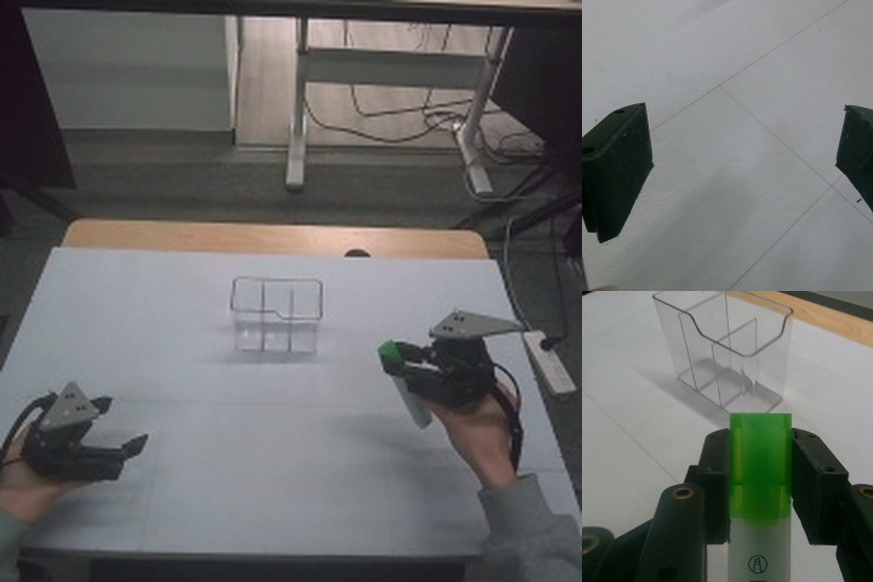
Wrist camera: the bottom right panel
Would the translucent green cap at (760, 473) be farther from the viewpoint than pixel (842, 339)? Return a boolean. false
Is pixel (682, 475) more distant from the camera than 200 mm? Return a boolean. true
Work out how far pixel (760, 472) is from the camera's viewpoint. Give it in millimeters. about 91 mm
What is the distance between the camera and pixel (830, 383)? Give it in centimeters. about 30.5 cm
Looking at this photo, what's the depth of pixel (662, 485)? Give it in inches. about 9.5 in
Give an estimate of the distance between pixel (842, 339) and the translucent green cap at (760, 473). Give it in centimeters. about 33.8 cm
